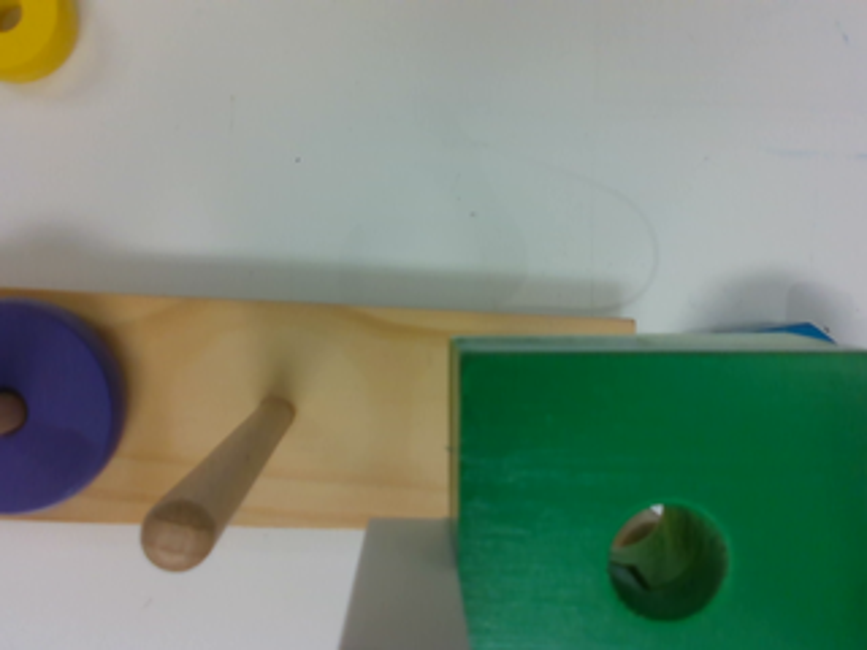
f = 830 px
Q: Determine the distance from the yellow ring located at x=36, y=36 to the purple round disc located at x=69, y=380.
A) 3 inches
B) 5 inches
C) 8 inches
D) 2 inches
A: B
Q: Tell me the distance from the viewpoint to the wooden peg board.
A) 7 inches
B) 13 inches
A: B
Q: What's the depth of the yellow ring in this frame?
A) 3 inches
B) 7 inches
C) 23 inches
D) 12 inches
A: D
